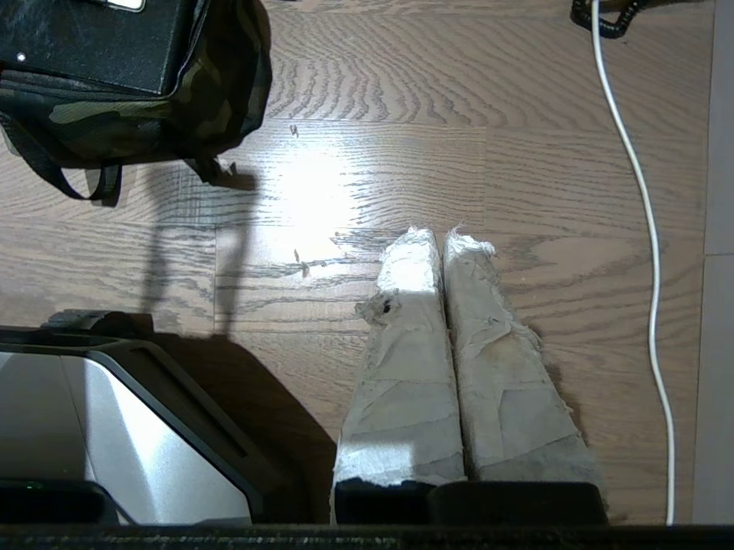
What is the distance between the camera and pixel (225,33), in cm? 51.9 cm.
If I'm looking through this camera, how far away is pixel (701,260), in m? 0.575 m.
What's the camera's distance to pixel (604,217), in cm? 58.2 cm.
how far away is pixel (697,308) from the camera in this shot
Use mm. 577 mm.
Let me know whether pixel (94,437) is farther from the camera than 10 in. Yes.
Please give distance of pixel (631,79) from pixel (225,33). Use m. 0.470 m.
